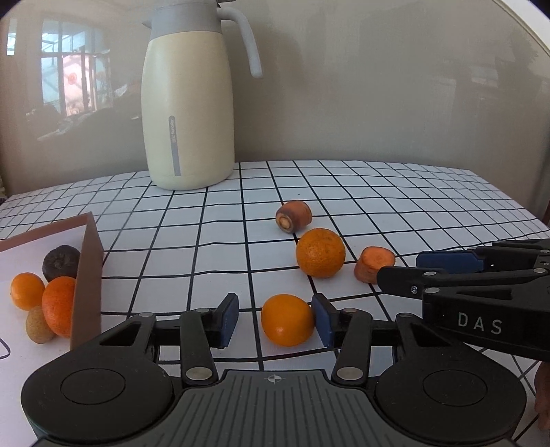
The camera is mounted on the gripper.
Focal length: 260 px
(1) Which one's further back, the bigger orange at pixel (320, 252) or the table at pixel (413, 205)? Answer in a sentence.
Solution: It would be the table.
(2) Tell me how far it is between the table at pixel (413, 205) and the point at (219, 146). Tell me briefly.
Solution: Estimated: 0.278 m.
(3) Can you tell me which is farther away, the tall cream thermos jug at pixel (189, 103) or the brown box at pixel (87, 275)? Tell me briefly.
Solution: Probably the tall cream thermos jug.
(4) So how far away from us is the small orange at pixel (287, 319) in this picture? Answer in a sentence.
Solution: It's roughly 0.133 m from the lens.
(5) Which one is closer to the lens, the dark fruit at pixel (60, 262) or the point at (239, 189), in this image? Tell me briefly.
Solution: the dark fruit at pixel (60, 262)
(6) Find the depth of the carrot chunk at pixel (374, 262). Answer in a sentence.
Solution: It's 0.185 m away.
